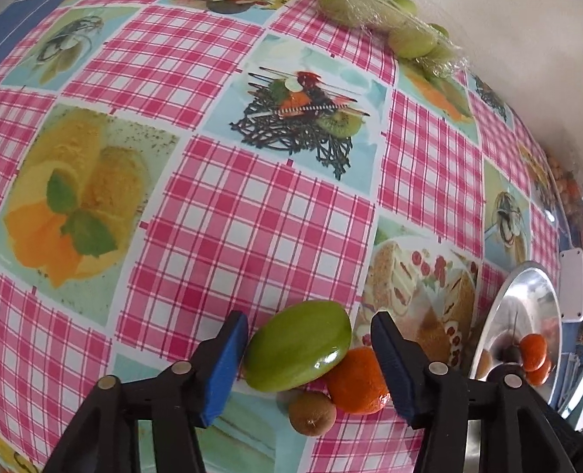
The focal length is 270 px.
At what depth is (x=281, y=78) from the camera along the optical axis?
6.86 inches

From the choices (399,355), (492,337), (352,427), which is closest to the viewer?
(399,355)

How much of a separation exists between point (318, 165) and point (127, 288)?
13.3cm

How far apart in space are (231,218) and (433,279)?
145 millimetres

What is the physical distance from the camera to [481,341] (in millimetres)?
137

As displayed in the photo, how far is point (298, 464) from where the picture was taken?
0.390 feet

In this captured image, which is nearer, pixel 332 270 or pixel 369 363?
pixel 369 363

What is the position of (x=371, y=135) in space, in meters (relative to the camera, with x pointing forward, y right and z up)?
(0.185, 0.059, 0.077)

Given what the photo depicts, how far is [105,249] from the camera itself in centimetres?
11.9

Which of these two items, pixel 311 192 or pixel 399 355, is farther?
pixel 311 192

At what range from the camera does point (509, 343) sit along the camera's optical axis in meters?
0.191

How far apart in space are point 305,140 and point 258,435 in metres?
0.183

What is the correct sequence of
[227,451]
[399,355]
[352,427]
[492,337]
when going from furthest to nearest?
[492,337]
[352,427]
[227,451]
[399,355]

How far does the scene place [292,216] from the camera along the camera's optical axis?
6.04 inches

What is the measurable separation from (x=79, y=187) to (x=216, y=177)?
8.7 cm

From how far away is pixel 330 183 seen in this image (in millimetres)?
165

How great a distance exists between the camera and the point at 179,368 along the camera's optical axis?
71 millimetres

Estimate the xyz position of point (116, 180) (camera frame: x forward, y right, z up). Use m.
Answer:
(0.128, -0.101, 0.033)

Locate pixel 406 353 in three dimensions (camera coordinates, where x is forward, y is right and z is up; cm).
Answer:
(7.6, 3.8, -3.8)

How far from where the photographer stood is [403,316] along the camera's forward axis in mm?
161

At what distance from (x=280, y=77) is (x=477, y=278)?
0.758 feet

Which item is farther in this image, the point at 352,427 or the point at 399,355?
the point at 352,427

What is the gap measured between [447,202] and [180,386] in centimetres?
22.3
